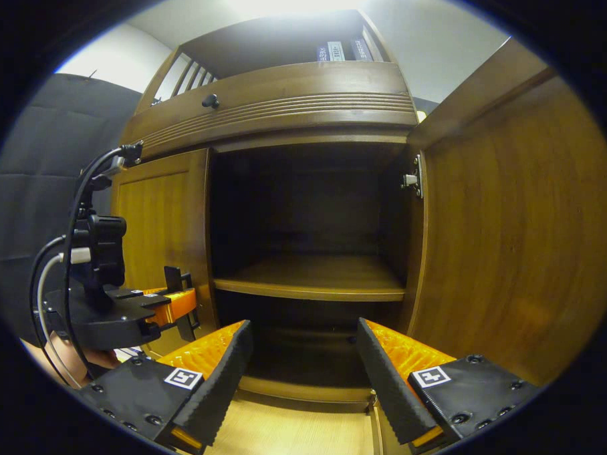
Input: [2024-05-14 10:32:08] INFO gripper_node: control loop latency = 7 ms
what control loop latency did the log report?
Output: the log reported a control loop latency of 7 ms.
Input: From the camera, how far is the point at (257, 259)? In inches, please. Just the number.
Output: 19.1
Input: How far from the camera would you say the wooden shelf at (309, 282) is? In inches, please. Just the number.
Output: 12.3
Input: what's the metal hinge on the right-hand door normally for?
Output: letting the door swing open and shut
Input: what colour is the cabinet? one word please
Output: brown
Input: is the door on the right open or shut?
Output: it's open
